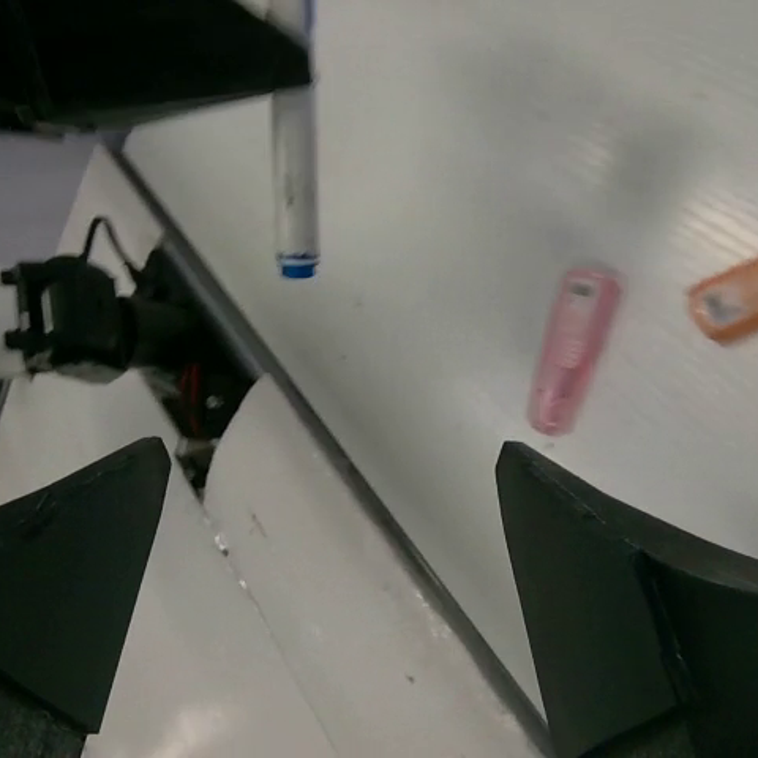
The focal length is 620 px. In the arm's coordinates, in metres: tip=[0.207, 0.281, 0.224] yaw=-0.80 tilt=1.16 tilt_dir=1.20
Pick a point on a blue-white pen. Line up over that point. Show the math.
Blue-white pen: at (296, 141)
Where the gripper would land: (637, 451)
Error right in the picture: about -0.037 m
Error up in the picture: about 0.100 m
Picture right, in the arm's axes = (cos(yaw), sin(yaw)) = (cos(-0.80), sin(-0.80)) = (0.697, -0.717)
Picture up, in the arm's axes = (-sin(yaw), cos(yaw)) = (0.717, 0.697)
Move = error right * picture right + error up * picture up = -0.037 * (0.697, -0.717) + 0.100 * (0.717, 0.697) = (0.046, 0.096) m
Target = tip + move = (0.207, 0.281) + (0.046, 0.096) = (0.253, 0.377) m
Distance to move = sqrt(0.046^2 + 0.096^2) = 0.106 m
Lined up before moving (within 0.02 m)? 0.106 >= 0.02, so no
